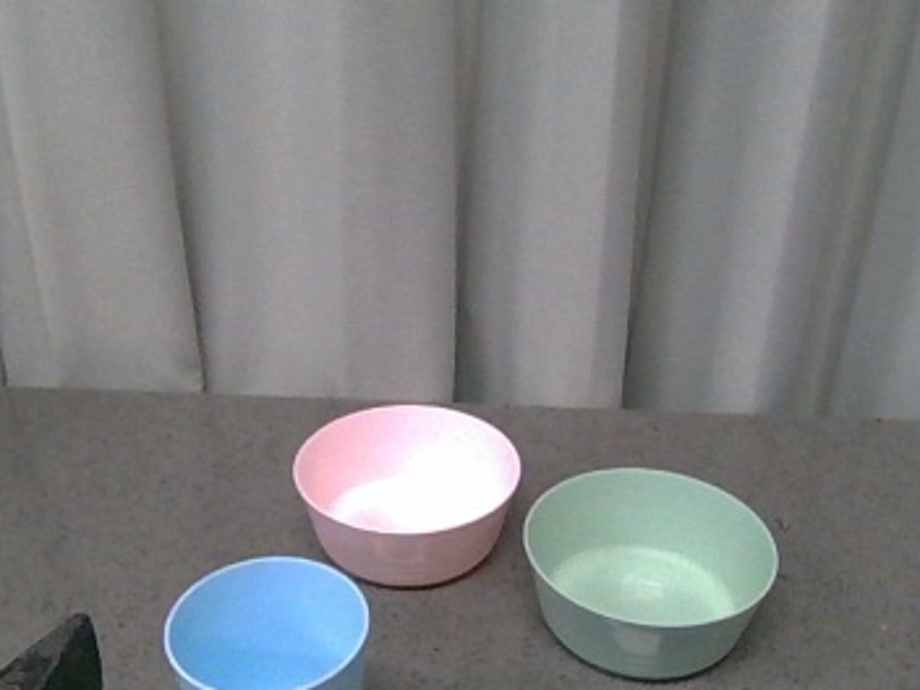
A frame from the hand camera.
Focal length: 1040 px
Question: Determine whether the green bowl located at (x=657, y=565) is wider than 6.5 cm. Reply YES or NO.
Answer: YES

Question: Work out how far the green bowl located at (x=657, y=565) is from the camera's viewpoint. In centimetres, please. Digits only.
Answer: 54.6

